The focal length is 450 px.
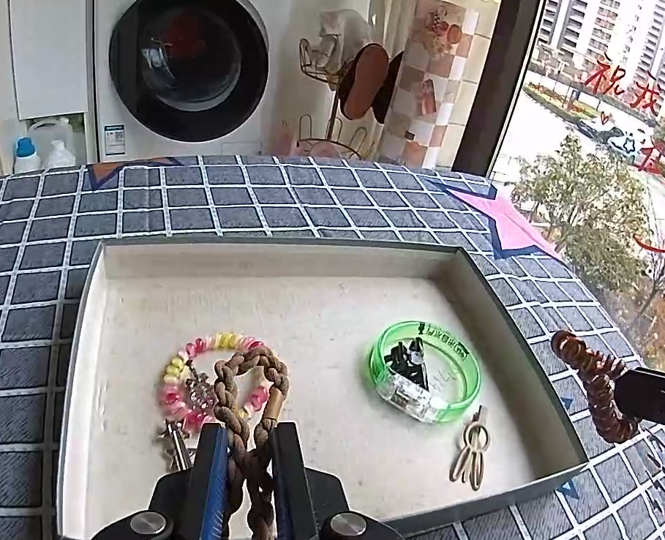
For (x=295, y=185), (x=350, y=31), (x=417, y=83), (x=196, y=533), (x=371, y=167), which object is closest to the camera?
(x=196, y=533)

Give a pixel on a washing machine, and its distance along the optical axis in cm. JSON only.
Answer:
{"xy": [187, 55], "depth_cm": 113.5}

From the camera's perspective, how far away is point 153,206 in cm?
38.8

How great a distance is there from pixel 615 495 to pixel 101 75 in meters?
1.477

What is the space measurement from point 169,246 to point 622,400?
0.940ft

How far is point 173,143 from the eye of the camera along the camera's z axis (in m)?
1.327

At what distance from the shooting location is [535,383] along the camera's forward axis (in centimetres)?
28.3

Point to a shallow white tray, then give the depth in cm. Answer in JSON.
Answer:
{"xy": [129, 289], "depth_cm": 29.4}

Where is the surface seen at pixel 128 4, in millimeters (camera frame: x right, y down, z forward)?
(-539, -790, 1046)

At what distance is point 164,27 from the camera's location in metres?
1.079

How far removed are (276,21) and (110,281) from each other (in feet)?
4.060

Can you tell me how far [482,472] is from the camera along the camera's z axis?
0.787 ft

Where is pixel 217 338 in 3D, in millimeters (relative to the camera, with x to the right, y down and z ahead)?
(-70, 42, 268)

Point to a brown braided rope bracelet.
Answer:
[246,399]

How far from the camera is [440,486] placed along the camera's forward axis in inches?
9.04

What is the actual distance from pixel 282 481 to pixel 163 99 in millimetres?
1346

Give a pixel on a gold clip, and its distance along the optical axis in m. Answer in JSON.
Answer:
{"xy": [469, 457], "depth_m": 0.245}

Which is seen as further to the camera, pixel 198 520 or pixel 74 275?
pixel 74 275

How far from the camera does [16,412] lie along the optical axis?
0.657 ft

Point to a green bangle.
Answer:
[429,377]

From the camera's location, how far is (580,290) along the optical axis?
0.454 meters

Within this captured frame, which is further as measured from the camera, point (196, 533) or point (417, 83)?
point (417, 83)
